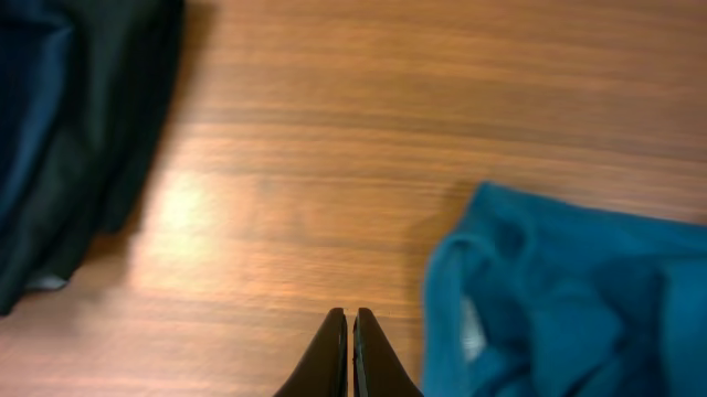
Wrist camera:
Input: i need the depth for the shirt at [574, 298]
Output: 28.0cm
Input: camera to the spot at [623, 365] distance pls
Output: 27.3cm
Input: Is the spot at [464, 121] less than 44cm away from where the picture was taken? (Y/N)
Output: Y
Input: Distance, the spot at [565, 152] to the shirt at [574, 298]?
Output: 11.9cm
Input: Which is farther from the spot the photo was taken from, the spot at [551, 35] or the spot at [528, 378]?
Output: the spot at [551, 35]
